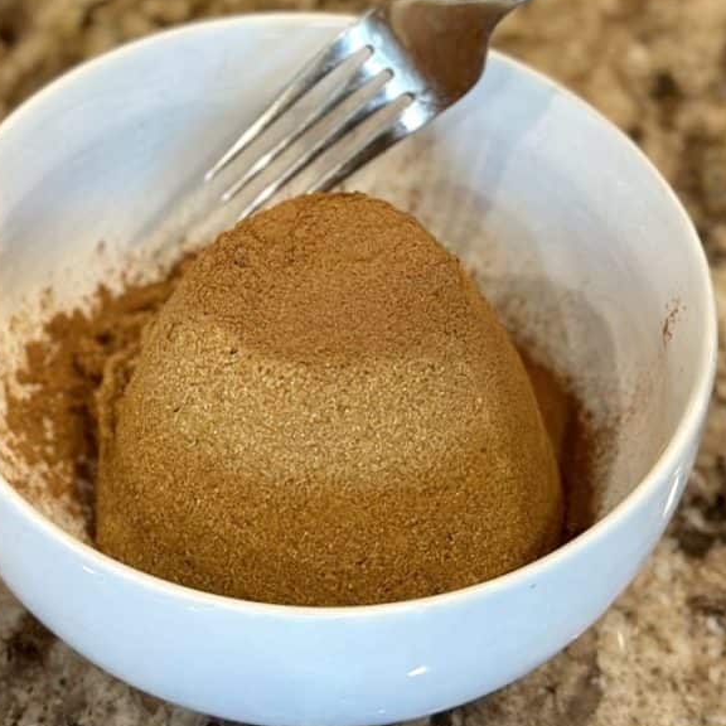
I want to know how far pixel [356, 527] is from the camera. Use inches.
16.3in
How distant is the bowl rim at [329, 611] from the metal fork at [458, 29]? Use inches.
5.6in
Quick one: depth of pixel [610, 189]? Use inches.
18.2in
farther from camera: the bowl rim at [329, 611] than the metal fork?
no
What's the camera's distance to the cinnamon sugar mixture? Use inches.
16.4in
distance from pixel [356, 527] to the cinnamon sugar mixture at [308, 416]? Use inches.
0.8in
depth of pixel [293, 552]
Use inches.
16.3in
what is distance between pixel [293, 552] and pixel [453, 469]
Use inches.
1.2in
